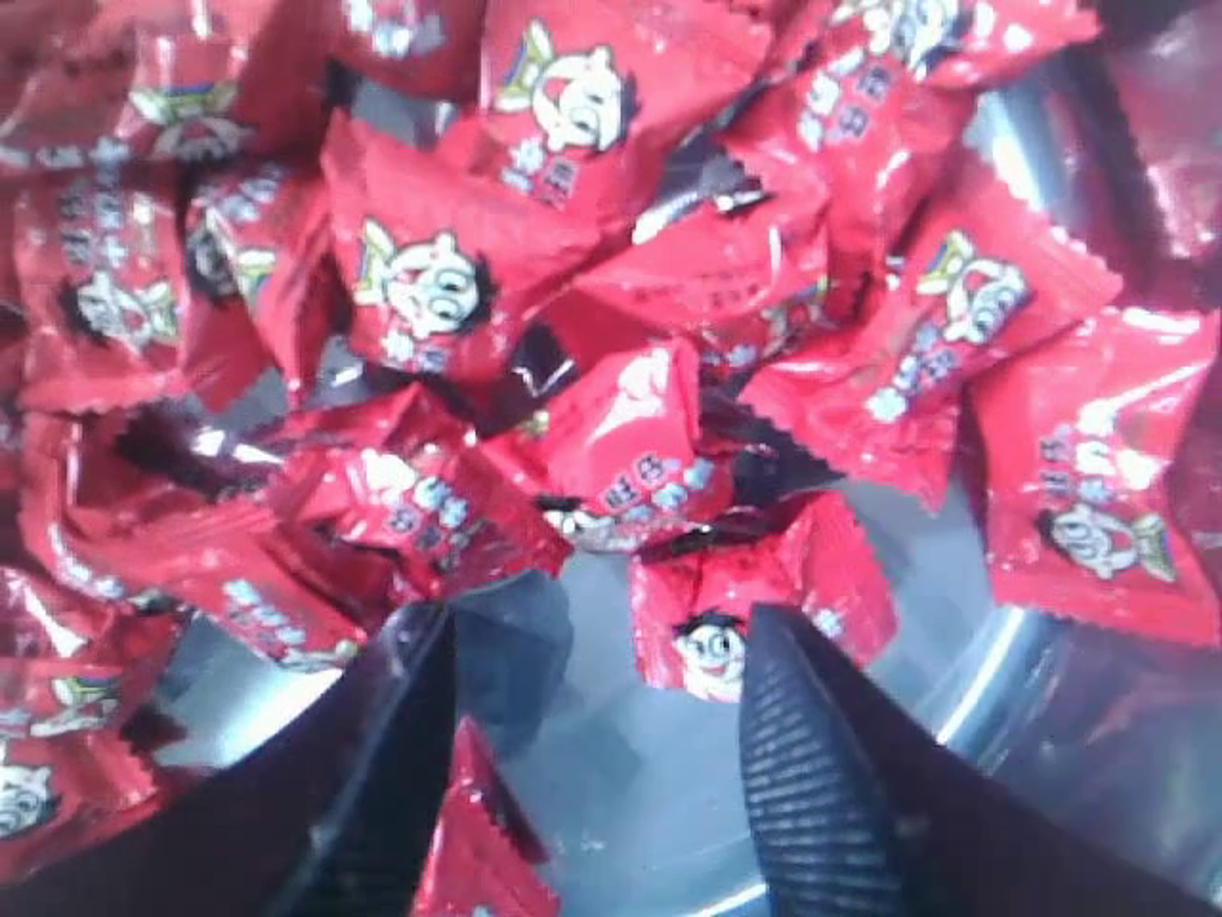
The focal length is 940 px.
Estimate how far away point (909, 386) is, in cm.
11.3
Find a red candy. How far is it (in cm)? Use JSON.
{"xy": [1083, 419], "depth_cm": 11.9}
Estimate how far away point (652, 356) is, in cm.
11.3
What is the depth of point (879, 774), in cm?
7.9
